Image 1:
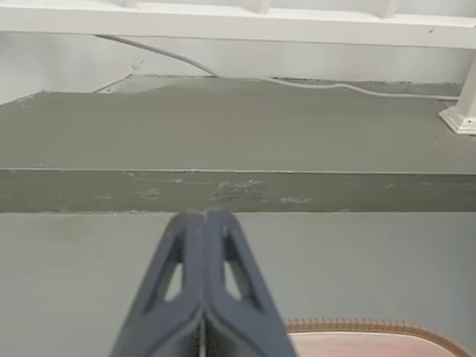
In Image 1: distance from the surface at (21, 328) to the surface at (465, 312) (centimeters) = 56
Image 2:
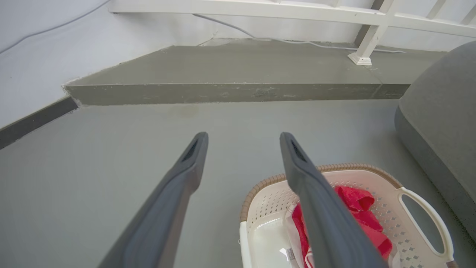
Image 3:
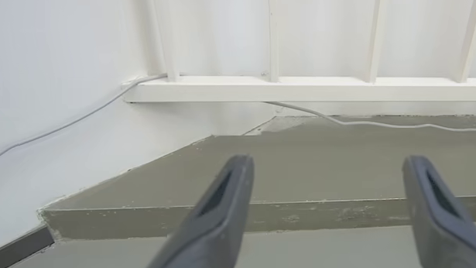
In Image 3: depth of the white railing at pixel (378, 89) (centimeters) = 73
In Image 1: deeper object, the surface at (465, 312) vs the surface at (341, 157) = surface at (341, 157)
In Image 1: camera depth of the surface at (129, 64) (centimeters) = 110
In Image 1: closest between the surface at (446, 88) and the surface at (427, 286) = surface at (427, 286)
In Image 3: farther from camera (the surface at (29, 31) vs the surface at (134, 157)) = surface at (134, 157)
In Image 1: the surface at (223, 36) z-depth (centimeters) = 86
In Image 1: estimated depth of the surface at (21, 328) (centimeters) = 65
